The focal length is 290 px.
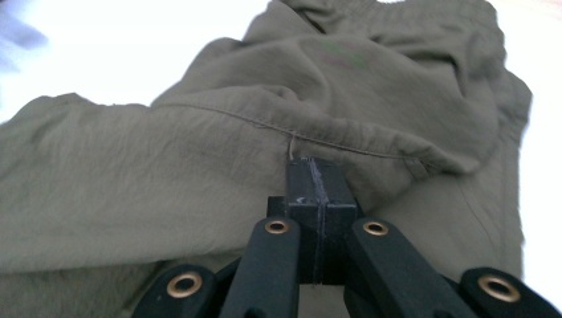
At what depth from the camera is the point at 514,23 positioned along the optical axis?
26.7 cm

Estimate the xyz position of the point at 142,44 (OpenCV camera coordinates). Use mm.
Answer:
(-131, -109, 272)

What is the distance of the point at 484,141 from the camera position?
18.1 centimetres

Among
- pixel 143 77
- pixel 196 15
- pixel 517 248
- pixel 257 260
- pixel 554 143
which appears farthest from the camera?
pixel 196 15

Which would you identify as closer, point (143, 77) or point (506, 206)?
point (506, 206)

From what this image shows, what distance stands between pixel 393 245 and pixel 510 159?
178 mm

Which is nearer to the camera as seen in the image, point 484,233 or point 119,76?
point 484,233

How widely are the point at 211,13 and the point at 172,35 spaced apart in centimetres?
4.6

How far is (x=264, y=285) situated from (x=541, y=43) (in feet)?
1.081

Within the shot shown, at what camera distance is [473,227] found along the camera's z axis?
163mm

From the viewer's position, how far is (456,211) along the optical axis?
16.6 centimetres

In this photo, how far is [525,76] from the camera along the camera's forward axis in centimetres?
23.2

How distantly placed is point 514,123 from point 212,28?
0.864ft

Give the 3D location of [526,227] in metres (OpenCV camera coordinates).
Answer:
(0.146, 0.040, 0.169)

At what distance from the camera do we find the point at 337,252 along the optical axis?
7.7 cm

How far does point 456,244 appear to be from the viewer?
0.157 m

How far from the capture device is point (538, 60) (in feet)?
0.789
